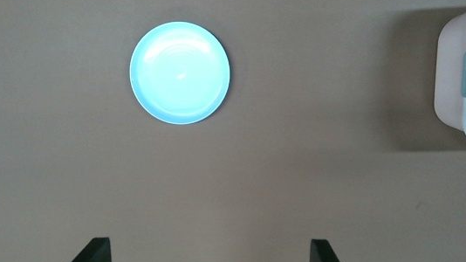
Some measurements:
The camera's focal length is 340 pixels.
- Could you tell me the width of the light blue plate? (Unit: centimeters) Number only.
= 18.5
